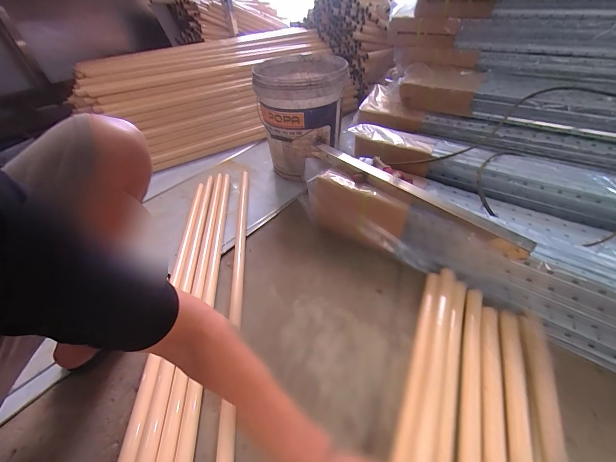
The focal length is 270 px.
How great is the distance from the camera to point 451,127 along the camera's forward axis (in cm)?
94.7

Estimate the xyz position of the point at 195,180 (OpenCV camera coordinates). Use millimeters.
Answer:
(-410, -186, 996)

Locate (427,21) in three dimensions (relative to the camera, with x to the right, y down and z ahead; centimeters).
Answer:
(40.1, -70.6, 91.8)

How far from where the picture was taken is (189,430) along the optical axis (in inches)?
17.91

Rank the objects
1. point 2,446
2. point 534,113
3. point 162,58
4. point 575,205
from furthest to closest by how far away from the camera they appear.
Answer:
point 162,58
point 534,113
point 575,205
point 2,446

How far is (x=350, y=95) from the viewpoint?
1.402m

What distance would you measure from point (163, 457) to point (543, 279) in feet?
2.382

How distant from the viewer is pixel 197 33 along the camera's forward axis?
5.202ft

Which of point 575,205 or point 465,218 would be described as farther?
point 575,205

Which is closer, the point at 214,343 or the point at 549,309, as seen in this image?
the point at 214,343

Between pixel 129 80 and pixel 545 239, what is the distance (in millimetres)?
1505

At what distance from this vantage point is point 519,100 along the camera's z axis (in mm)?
797

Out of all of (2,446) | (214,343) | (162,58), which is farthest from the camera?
(162,58)

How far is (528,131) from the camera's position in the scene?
32.81 inches

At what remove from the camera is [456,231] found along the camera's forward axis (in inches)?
22.98

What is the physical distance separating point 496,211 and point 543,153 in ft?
1.095

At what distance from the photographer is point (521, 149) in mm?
859

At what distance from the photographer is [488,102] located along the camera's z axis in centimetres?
86.0

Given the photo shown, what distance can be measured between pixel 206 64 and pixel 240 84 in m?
0.158

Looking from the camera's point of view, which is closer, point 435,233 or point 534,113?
point 435,233

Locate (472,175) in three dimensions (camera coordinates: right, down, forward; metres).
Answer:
(0.459, -0.156, 0.763)

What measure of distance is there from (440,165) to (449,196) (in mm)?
101

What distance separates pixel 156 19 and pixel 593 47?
6.600 feet
